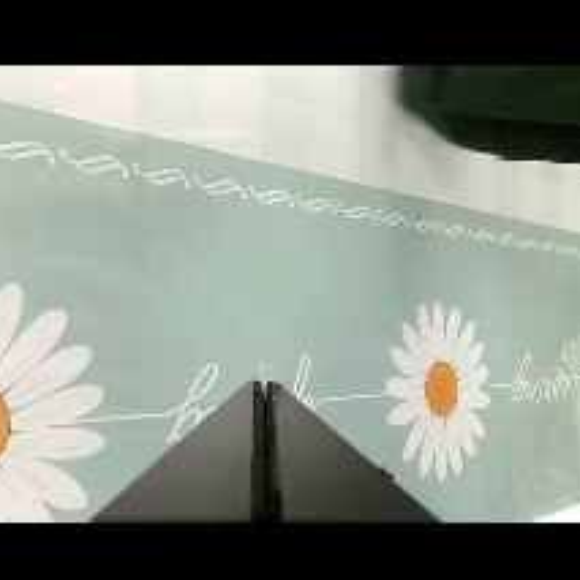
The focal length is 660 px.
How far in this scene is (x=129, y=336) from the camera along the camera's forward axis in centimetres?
29.7

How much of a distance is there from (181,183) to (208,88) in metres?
0.06

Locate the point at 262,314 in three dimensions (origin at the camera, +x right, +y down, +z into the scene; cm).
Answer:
(-1.5, 1.3, 35.1)

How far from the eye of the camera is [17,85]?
0.27 meters

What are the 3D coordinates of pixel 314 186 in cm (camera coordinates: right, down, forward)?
(1.4, -6.1, 38.5)

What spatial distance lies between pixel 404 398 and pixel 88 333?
0.22 m

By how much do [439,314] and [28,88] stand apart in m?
0.30

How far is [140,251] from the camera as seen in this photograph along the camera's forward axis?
30.5 cm

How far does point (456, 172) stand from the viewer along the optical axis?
0.48 m

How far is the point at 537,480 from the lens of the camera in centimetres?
53.2

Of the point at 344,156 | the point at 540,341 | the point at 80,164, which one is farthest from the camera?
the point at 540,341

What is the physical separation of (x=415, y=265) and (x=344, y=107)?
0.12 m

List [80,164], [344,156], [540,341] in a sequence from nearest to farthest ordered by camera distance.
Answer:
[80,164], [344,156], [540,341]

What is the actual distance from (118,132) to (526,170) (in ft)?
1.24

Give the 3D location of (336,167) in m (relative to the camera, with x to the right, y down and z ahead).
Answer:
(0.028, -0.074, 0.399)

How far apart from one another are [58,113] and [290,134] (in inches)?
5.38

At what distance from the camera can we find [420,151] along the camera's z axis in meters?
0.46

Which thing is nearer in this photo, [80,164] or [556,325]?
[80,164]

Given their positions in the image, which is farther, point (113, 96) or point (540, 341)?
point (540, 341)

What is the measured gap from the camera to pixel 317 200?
0.39m

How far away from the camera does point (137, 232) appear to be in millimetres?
304

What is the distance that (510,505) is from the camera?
1.644ft
